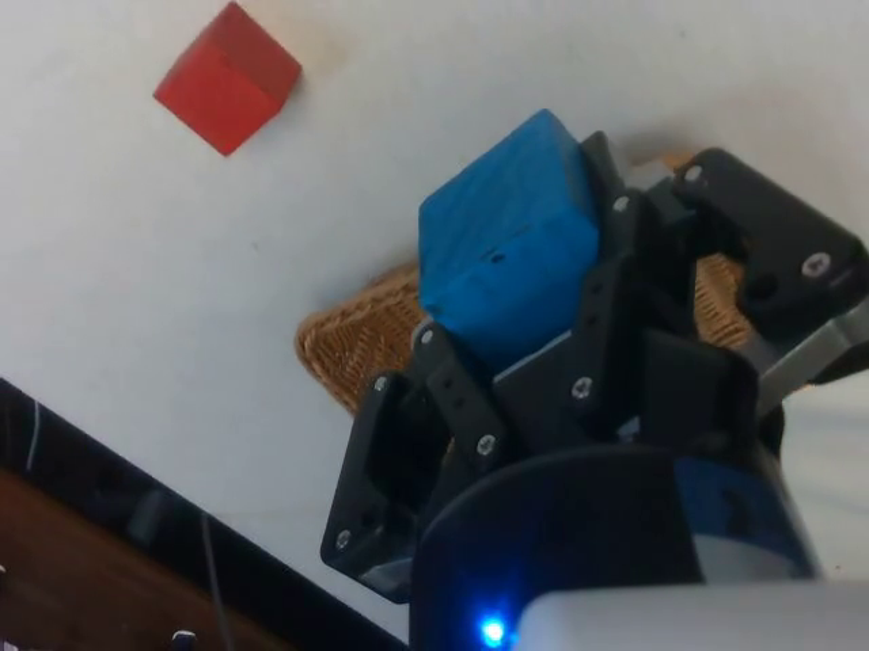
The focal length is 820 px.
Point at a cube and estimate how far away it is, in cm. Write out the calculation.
Location: (231, 82)
Edge pixels: (189, 126), (271, 37)
Span in pixels = √((271 - 189)² + (126 - 37)²) = 121 px
Actual span ≈ 6.6 cm
Distance from the camera = focal length · actual span / span in pixels = 820 · 6.6 / 121 = 44.7 cm
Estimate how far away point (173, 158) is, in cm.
52.3
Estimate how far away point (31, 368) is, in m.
0.690
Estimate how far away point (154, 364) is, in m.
0.668
